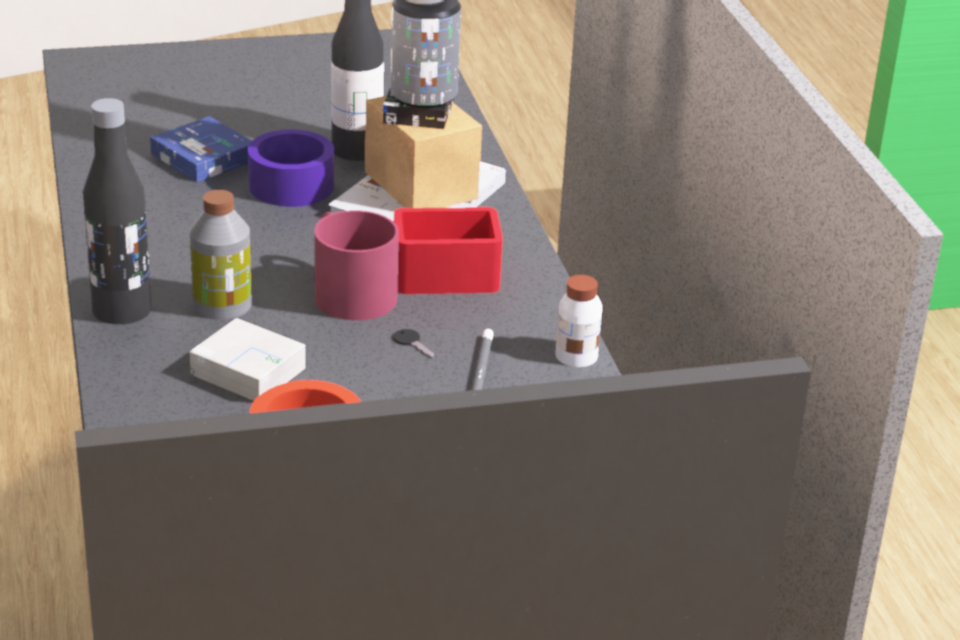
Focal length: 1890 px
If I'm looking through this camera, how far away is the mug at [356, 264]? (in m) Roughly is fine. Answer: around 1.9 meters
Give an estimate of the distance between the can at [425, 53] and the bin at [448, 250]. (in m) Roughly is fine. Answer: around 0.2 meters
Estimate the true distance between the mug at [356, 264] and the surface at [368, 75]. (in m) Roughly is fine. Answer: around 0.4 meters
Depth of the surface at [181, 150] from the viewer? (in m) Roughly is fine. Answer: around 2.2 meters
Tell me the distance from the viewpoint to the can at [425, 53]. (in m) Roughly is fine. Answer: around 2.0 meters
